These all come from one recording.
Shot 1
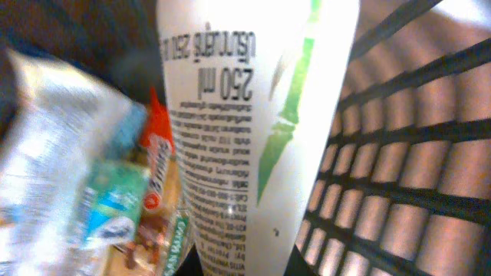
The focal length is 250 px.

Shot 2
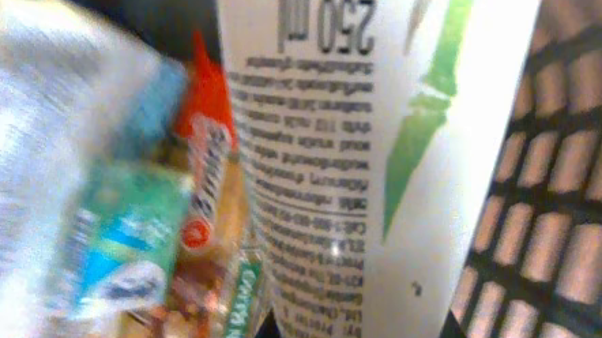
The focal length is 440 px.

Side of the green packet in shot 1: left.
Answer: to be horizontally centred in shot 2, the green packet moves right.
